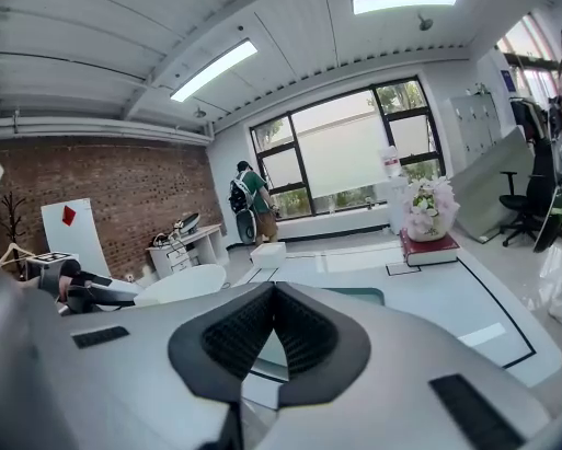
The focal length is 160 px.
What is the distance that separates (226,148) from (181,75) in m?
1.884

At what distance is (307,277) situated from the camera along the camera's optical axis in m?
0.555

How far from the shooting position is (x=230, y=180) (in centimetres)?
344.8

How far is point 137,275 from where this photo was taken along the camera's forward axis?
1968 millimetres

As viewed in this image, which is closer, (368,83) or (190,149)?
(368,83)

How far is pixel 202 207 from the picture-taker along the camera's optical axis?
3.267 meters

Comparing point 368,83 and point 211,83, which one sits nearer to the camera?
point 211,83

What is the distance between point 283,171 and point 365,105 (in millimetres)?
2021

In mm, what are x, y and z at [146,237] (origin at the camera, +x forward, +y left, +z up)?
(2170, 2092, -242)

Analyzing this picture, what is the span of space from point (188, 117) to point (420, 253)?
374.9 centimetres

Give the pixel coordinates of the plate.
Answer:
(184, 283)

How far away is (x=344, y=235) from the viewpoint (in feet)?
9.315

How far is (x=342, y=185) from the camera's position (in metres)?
2.890

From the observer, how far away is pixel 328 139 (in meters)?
2.747

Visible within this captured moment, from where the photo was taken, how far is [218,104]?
2456 mm

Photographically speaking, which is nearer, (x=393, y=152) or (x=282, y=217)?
(x=393, y=152)

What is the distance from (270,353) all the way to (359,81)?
344.6cm

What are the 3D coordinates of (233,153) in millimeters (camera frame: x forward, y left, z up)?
(3249, 1014, 1511)
